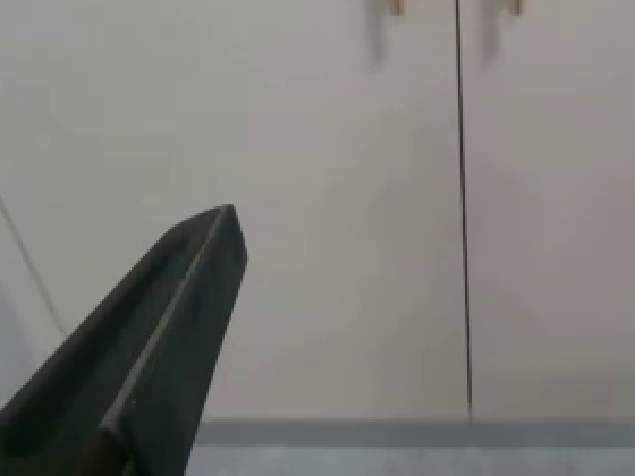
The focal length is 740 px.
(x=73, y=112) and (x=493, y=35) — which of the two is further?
(x=73, y=112)

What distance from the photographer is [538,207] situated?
0.603 meters

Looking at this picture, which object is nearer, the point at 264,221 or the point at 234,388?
the point at 264,221

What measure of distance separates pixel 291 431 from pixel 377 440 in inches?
4.21

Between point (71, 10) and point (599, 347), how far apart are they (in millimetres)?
541

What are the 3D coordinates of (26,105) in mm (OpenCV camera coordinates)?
(-225, -104, 634)

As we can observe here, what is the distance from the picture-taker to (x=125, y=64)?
1.951 ft

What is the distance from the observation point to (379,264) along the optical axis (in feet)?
2.205

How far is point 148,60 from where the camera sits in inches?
23.16

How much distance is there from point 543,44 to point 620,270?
9.10 inches

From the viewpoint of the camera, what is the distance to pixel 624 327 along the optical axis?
667mm

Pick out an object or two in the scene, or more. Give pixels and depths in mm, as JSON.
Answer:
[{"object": "double cupboard doors", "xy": [456, 112], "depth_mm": 564}]

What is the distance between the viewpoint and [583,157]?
56.4 cm

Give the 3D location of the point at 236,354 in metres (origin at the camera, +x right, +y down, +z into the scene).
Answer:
(-0.078, 0.120, 0.774)

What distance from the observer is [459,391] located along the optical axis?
2.491 ft

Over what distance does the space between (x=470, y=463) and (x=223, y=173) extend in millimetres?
484

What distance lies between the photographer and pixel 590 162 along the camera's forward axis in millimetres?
566

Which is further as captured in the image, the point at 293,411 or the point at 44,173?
the point at 293,411
